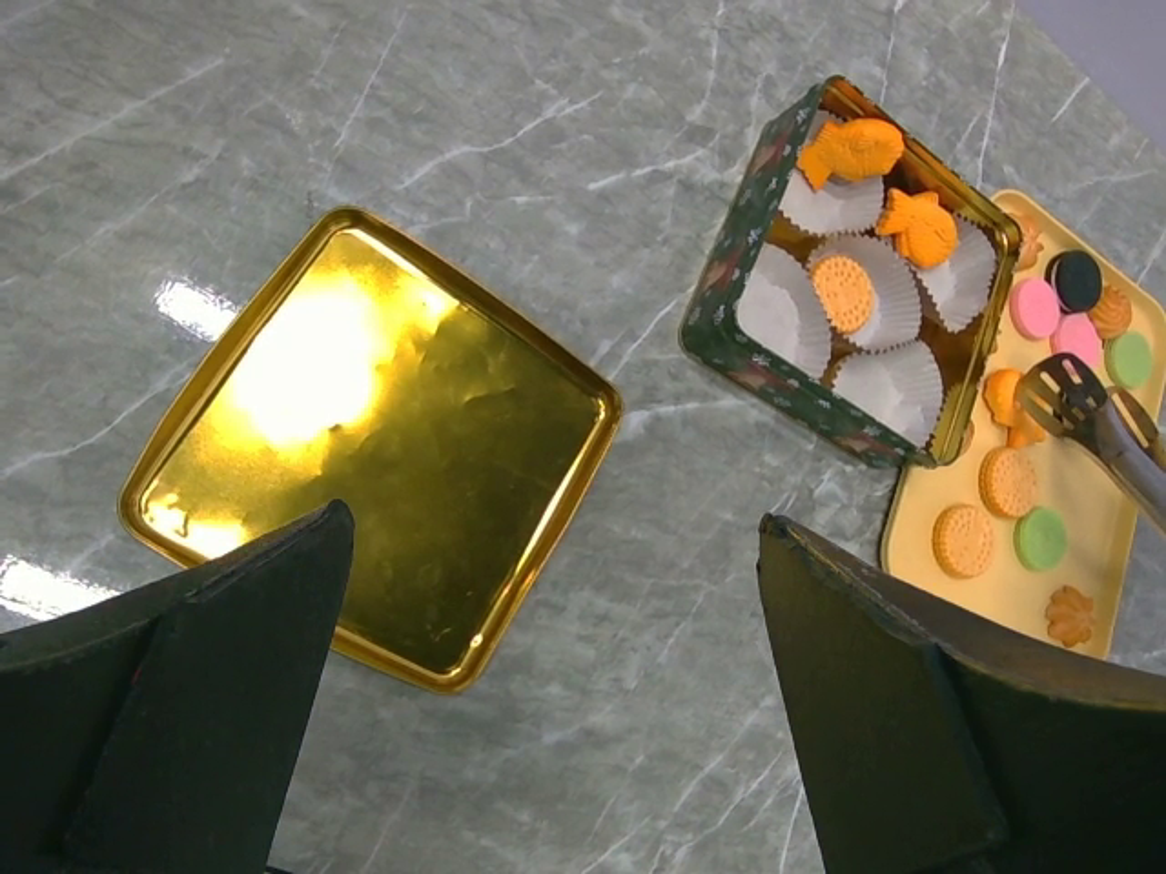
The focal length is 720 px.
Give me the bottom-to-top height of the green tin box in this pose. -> 2.0 inches
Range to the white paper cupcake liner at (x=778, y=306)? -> 16.2 inches
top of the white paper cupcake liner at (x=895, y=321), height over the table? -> 1.2 inches
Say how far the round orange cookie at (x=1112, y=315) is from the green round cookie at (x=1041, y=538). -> 7.4 inches
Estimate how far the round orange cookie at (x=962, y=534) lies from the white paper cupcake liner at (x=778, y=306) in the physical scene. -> 7.8 inches
